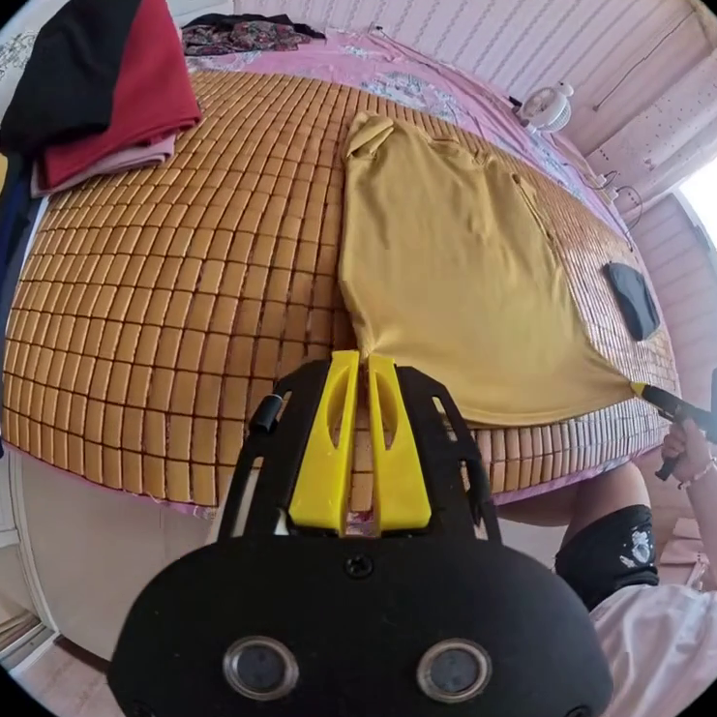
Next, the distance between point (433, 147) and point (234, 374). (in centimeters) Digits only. 68.4
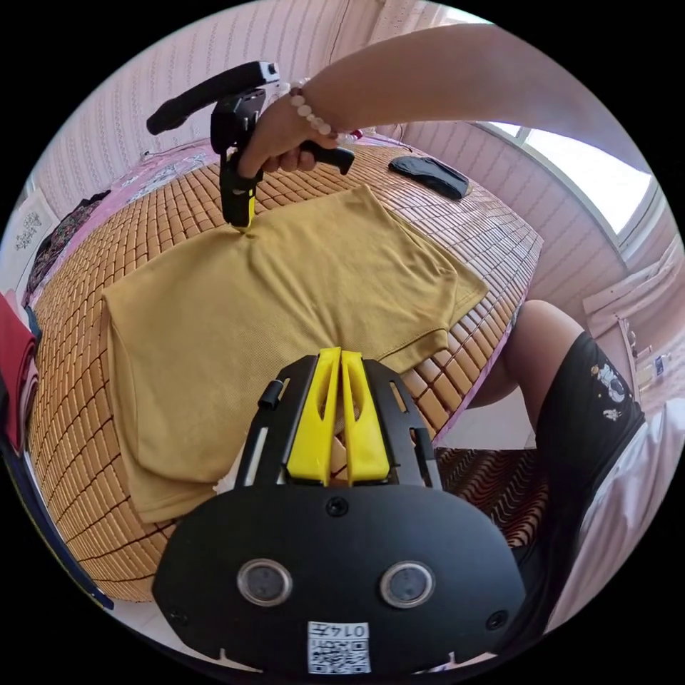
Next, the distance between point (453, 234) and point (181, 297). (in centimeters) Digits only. 59.8
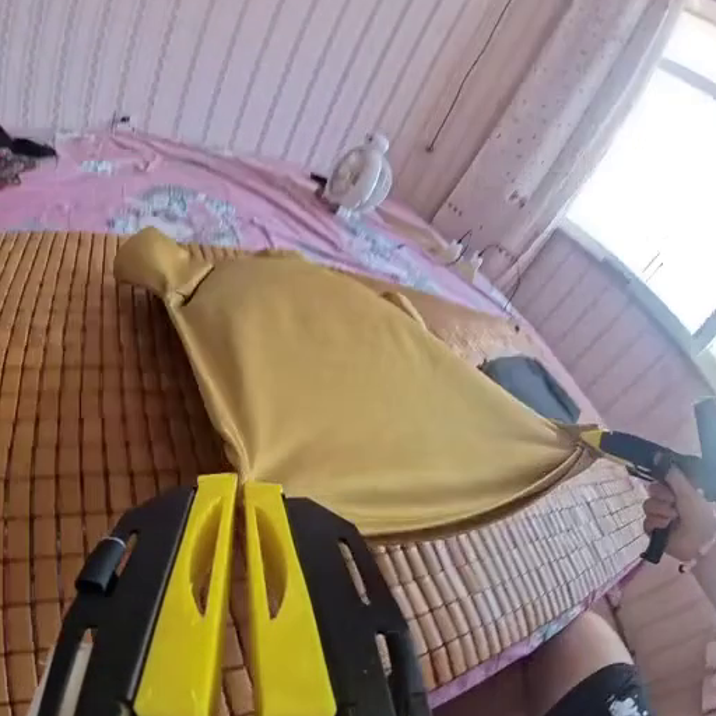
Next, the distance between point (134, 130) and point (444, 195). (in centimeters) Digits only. 215.1
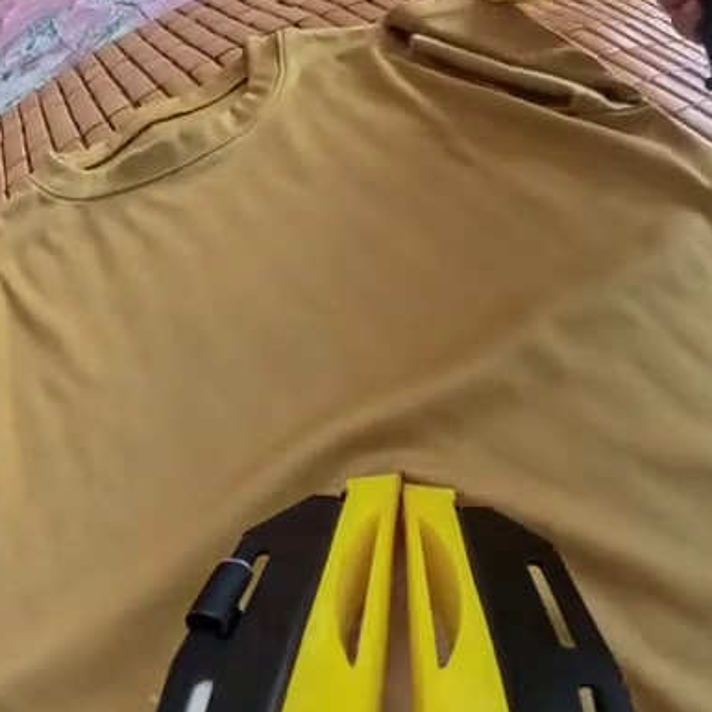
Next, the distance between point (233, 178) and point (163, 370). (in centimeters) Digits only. 17.0
